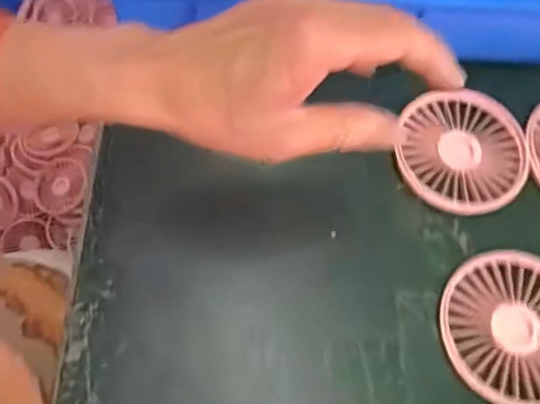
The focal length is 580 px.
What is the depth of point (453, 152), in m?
0.390
